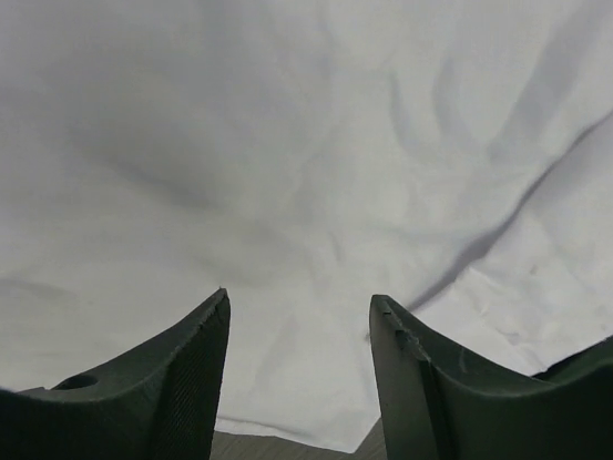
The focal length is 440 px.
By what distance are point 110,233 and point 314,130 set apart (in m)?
0.092

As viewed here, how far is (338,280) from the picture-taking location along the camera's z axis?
20.5 cm

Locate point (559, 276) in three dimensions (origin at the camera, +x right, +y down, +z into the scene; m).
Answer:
(0.130, 0.024, 0.219)

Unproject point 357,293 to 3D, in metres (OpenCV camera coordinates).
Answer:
(0.025, 0.031, 0.210)

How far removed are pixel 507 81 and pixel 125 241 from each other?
16.1 cm

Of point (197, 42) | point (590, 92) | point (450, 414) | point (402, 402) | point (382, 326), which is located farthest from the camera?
point (590, 92)

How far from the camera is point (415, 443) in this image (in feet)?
0.281

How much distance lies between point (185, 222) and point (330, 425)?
169mm

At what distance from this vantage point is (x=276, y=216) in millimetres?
182

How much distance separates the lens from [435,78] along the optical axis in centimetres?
15.7

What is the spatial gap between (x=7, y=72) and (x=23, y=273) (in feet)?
0.274

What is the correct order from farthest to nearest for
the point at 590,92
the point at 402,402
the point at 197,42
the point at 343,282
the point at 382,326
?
the point at 343,282 > the point at 590,92 > the point at 197,42 > the point at 382,326 > the point at 402,402

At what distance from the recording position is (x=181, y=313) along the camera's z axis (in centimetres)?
20.5

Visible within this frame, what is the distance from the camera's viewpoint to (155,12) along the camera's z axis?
0.136 metres

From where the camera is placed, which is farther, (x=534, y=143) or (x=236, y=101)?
(x=534, y=143)

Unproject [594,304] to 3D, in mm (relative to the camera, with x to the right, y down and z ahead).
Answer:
(158, 41, 233)

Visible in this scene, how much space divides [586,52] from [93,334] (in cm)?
23.8

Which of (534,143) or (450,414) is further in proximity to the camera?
(534,143)

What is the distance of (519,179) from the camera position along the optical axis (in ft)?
0.601

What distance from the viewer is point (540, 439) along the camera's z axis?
0.154 feet

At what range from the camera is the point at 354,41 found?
0.147m

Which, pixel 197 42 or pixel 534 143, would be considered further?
pixel 534 143

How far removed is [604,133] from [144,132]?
7.07 inches
